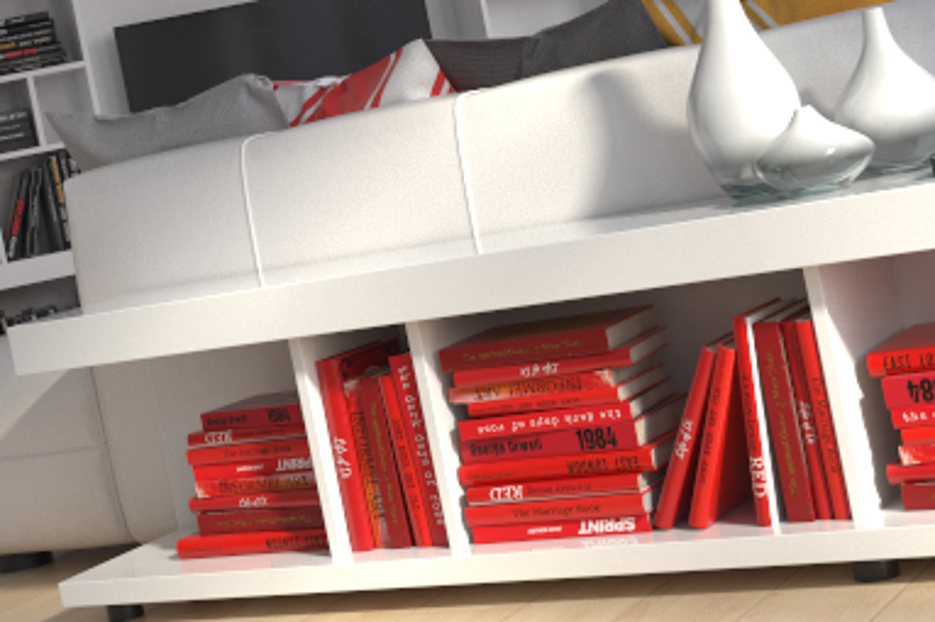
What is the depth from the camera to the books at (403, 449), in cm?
326.2
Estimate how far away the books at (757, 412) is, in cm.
294.1
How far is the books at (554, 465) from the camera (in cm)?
314.7
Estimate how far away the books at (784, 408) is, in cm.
293.3
